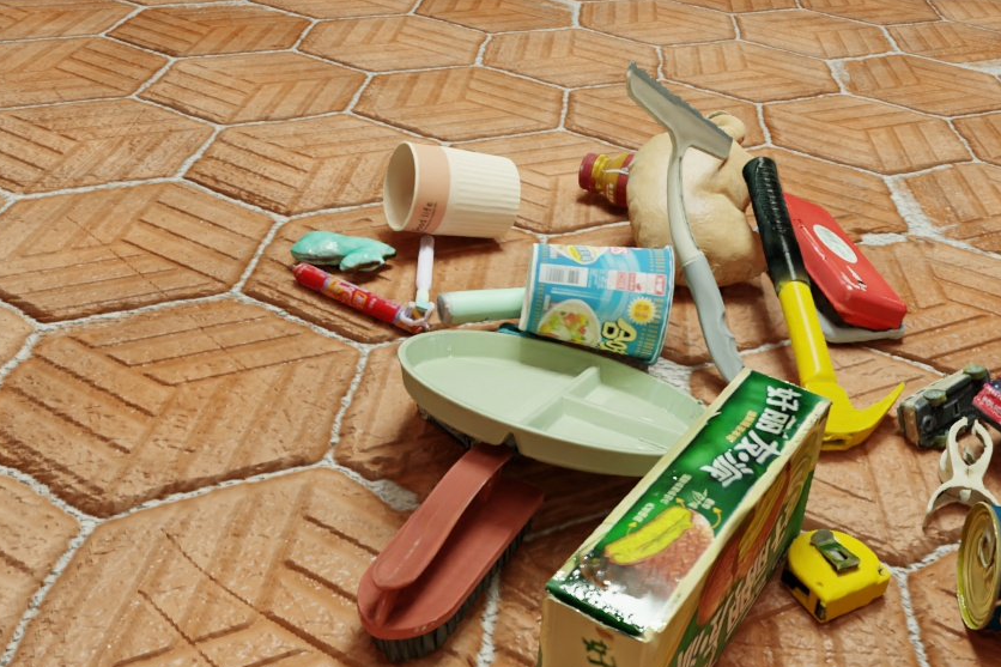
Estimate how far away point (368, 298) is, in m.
0.916
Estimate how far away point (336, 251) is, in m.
0.962
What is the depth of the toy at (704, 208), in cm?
103.6
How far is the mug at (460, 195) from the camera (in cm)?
104.0
